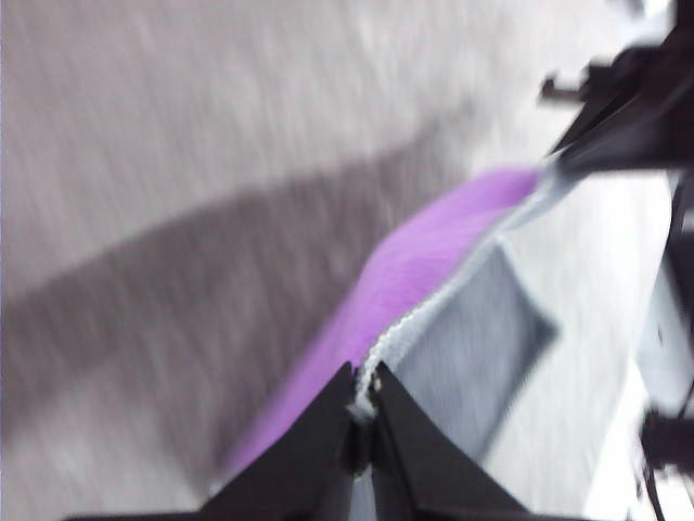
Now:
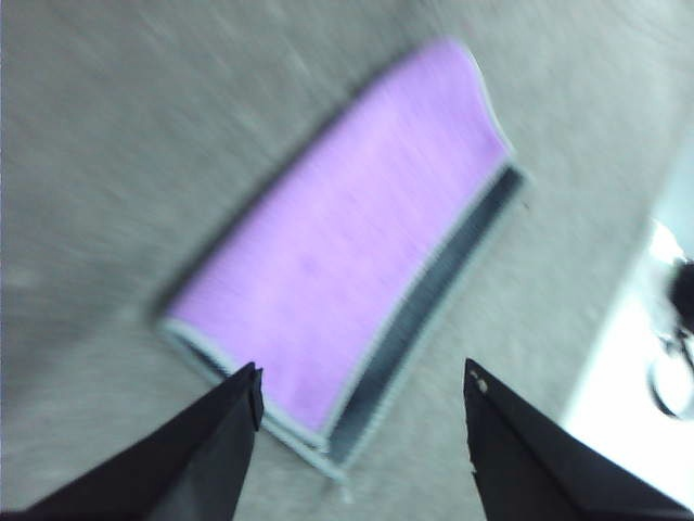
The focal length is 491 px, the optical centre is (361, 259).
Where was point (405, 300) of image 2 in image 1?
hidden
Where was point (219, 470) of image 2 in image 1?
on the gripper
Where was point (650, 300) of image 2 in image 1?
[628, 442]
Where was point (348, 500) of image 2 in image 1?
out of view
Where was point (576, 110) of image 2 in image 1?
[581, 259]
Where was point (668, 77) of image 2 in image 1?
[638, 232]
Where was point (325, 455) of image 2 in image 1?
out of view
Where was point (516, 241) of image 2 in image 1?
[540, 387]
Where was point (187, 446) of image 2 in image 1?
on the gripper
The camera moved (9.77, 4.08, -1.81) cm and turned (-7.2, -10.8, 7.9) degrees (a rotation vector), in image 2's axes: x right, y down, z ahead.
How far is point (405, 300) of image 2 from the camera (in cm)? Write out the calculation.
Match in image 1: hidden, so can't triangulate
Depth ≈ 30.1 cm
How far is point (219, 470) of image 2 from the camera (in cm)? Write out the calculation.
Match in image 1: it moves with the camera, so can't triangulate
Depth ≈ 9.7 cm
